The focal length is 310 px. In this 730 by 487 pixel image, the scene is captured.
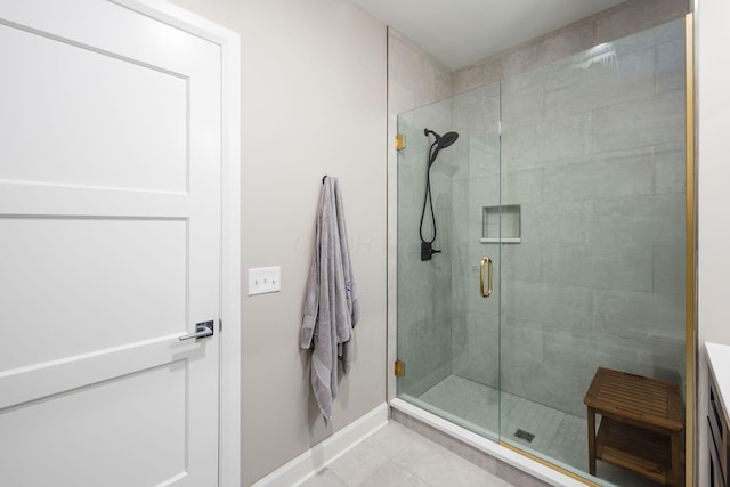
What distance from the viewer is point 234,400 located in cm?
131

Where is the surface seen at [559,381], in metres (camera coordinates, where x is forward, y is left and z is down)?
(1.91, -1.20, 0.85)

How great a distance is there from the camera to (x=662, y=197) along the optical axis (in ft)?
4.70

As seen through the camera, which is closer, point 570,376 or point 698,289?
point 698,289

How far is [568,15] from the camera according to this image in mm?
1938

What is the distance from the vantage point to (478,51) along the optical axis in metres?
2.34

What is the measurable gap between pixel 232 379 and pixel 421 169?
1639 millimetres

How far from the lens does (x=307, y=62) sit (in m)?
1.55

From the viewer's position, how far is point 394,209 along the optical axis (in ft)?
6.84

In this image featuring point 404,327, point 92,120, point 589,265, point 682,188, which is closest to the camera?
point 92,120

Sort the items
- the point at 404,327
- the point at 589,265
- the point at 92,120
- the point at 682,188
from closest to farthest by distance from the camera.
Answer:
1. the point at 92,120
2. the point at 682,188
3. the point at 589,265
4. the point at 404,327

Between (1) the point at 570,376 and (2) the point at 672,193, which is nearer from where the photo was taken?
(2) the point at 672,193

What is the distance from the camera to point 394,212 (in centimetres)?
209

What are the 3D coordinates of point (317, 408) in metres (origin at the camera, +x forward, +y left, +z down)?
(1.64, 0.25, 0.88)

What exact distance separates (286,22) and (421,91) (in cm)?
115

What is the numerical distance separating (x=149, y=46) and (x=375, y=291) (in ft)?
5.19

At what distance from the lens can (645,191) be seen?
1.50 m

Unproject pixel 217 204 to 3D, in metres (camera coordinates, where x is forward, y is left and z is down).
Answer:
(1.27, 0.61, -0.16)

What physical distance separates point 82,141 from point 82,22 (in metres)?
0.38

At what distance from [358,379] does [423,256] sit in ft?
2.94

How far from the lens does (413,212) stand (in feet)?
6.91

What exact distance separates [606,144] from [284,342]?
198 cm

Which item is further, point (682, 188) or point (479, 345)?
point (479, 345)
